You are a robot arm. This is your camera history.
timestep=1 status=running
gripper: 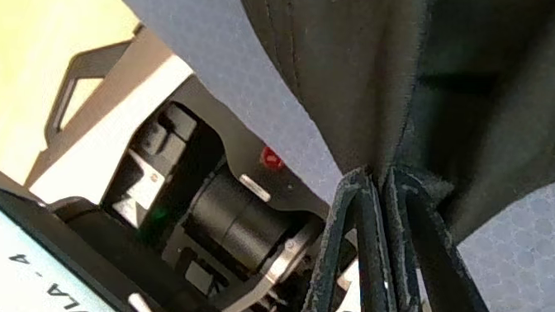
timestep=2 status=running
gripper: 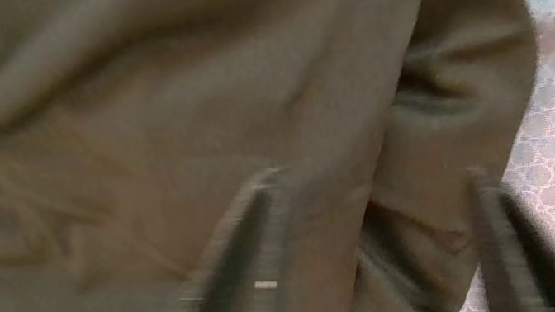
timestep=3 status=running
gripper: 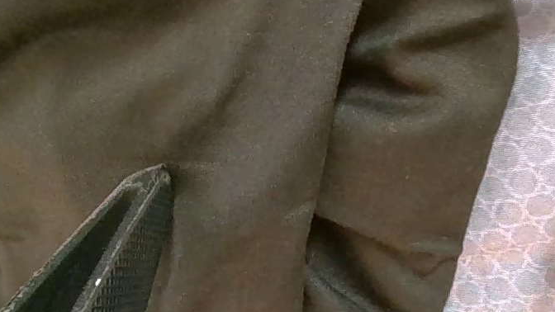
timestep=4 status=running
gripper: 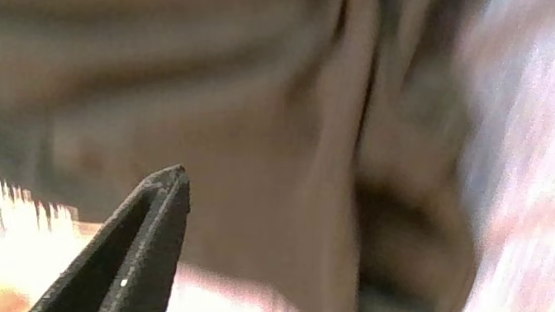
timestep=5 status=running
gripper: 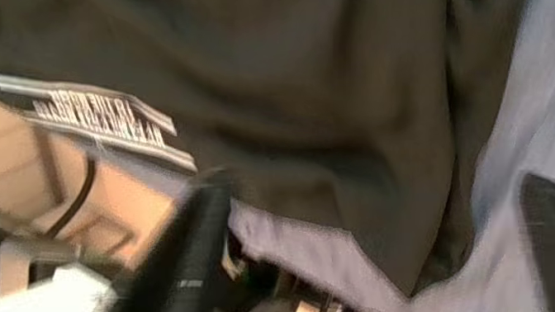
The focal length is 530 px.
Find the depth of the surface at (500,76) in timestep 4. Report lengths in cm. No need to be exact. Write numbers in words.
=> Sixteen centimetres.
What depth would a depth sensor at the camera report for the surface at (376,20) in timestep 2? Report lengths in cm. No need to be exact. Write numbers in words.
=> Fifteen centimetres.
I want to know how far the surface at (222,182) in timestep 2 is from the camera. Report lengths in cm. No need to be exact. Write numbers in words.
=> Eighteen centimetres.
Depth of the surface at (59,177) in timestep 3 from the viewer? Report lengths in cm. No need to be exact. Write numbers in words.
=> Fourteen centimetres.
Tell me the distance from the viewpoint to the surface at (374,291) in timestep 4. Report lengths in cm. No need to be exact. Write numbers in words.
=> Twenty-two centimetres.
